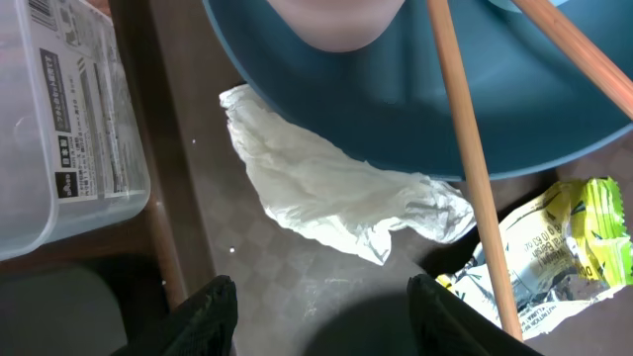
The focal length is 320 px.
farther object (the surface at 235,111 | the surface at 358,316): the surface at 358,316
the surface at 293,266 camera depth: 17.1 cm
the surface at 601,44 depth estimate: 14.1 cm
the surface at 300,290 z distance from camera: 17.1 cm
